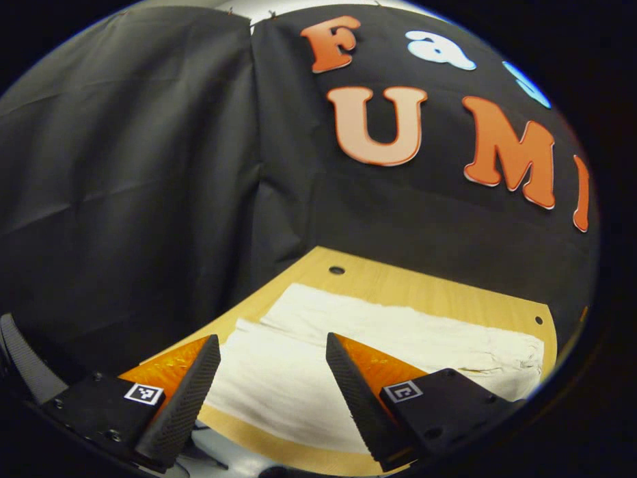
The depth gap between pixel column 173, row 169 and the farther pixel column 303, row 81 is 11.7 cm.
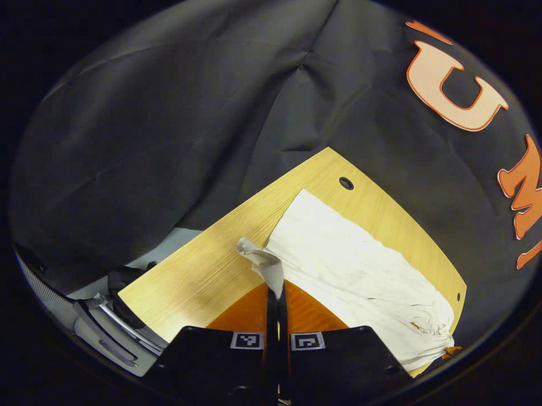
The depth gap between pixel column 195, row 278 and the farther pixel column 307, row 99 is 20.2 cm.
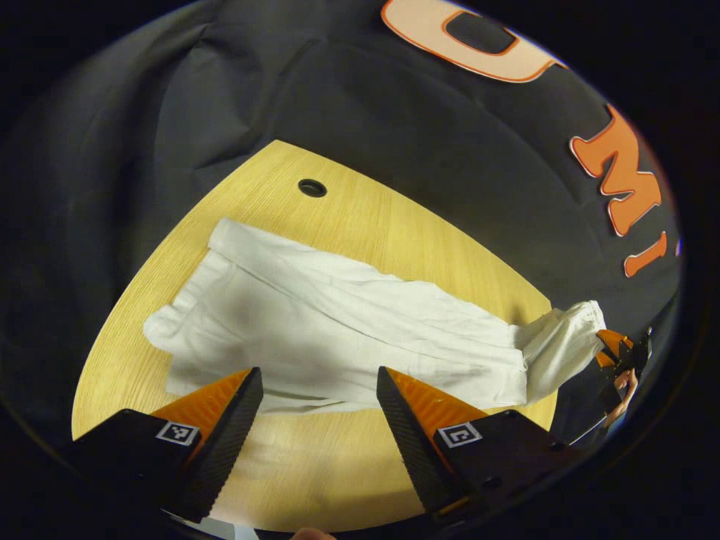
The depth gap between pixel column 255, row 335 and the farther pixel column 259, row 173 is 15.2 cm.
